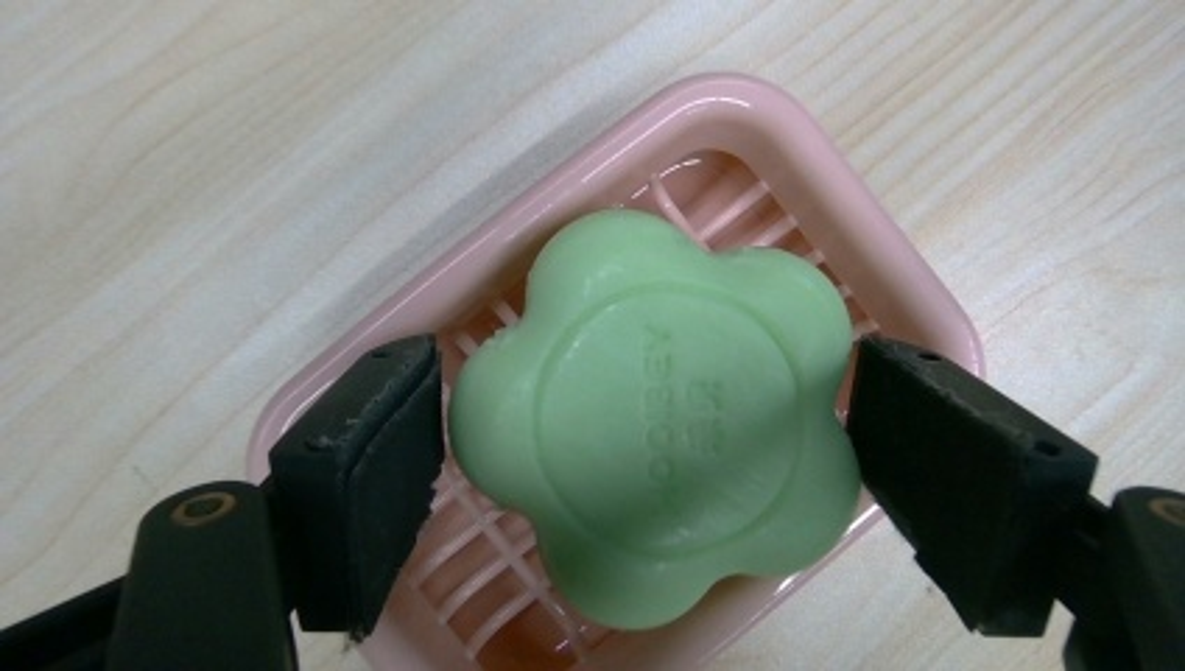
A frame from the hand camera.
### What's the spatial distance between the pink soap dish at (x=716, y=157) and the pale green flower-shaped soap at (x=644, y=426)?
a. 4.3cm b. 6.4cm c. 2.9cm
b. 6.4cm

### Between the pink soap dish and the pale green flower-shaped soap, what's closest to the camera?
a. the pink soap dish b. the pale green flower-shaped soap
b. the pale green flower-shaped soap

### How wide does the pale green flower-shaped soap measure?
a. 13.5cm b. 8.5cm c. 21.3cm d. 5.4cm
d. 5.4cm

